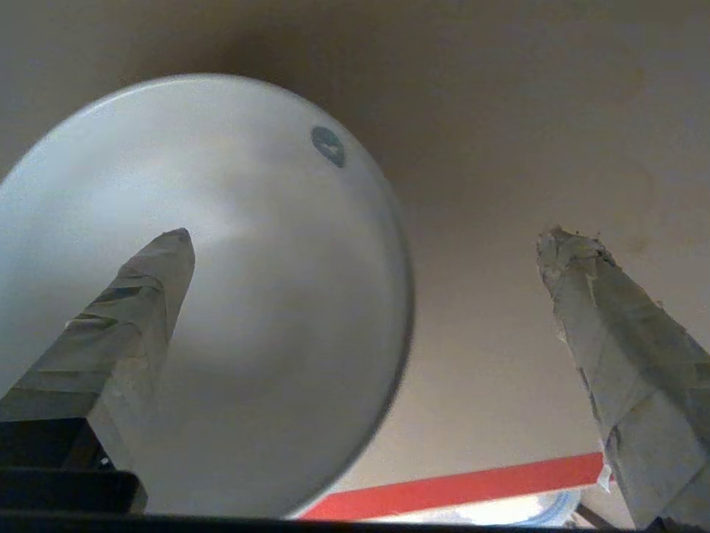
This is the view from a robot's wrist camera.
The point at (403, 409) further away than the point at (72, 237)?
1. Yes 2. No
1. Yes
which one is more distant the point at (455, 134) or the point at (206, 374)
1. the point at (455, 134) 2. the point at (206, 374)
1. the point at (455, 134)
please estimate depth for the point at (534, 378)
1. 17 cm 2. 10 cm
1. 17 cm
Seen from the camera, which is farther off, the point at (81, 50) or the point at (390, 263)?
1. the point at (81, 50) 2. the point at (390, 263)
1. the point at (81, 50)
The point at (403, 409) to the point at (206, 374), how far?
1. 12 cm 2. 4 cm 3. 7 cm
3. 7 cm
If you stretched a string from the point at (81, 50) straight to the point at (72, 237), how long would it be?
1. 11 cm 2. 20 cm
1. 11 cm
